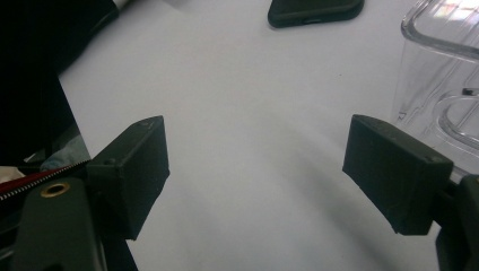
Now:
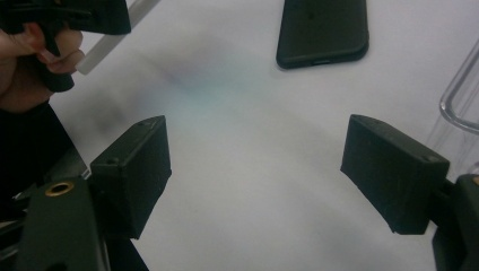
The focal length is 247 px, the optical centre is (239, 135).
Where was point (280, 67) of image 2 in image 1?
[271, 25]
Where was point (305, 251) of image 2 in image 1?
[264, 201]
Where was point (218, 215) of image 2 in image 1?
[187, 164]
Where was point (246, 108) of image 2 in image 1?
[231, 65]
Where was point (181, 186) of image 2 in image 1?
hidden
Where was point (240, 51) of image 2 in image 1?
[234, 11]
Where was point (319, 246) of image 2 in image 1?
[278, 197]
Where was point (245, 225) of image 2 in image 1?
[211, 174]
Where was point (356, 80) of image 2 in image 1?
[345, 39]
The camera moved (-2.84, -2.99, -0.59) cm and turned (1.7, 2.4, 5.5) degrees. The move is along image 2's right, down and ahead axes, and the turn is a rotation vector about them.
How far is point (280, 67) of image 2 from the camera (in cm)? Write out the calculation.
Match in image 1: (271, 25)
Lens distortion: small
Corrected for the turn = (271, 25) rotated by (-1.7, -2.4, -5.5) degrees = (250, 32)
Shift in y = 32 - 67 = -35 px
Pixels from centre = 32 - 135 = -103 px
Depth = (focal length * move down - pixels from centre * move ahead) / shift = (247 * (-2.99) - (-103) * (-0.59)) / (-35) = (-738.53 - 60.77) / (-35) = -799.3 / (-35) = 22.8 cm
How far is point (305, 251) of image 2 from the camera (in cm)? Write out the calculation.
Match in image 1: (264, 201)
Lens distortion: small
Corrected for the turn = (264, 201) rotated by (-1.7, -2.4, -5.5) degrees = (260, 206)
Shift in x = 260 - 305 = -45 px
Pixels from centre = 260 - 239 = 21 px
Depth = (focal length * move right - pixels from centre * move ahead) / shift = (247 * (-2.84) - 21 * (-0.59)) / (-45) = (-701.48 - (-12.39)) / (-45) = -689.09 / (-45) = 15.3 cm
